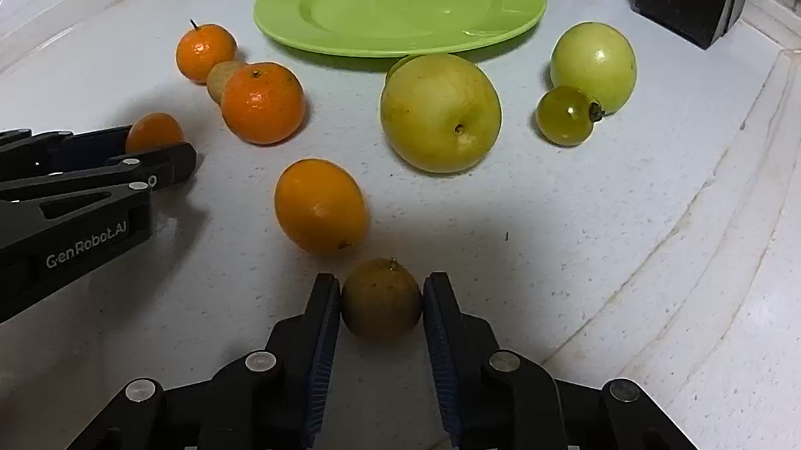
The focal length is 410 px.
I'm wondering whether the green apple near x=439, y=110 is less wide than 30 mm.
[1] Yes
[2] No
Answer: [2]
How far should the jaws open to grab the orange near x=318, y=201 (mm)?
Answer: 31 mm.
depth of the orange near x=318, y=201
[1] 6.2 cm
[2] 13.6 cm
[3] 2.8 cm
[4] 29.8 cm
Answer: [2]
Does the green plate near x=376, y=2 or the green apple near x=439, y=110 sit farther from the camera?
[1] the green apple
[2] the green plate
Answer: [2]
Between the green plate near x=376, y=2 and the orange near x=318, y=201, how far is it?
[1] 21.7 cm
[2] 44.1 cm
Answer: [1]
